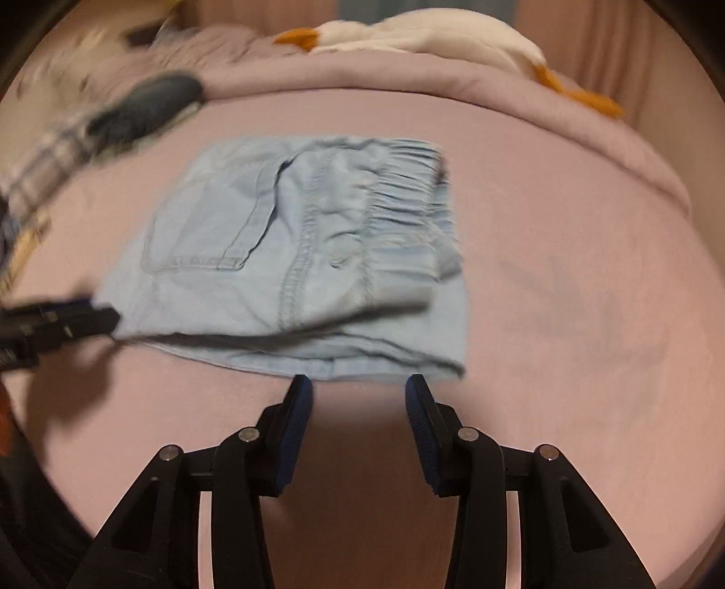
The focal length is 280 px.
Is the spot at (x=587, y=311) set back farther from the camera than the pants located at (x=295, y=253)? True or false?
True.

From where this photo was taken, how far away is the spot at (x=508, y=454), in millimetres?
70

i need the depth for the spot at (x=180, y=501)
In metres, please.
0.048

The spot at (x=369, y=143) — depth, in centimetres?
16.3

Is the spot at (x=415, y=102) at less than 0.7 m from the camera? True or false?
True.

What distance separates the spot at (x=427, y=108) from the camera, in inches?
13.5

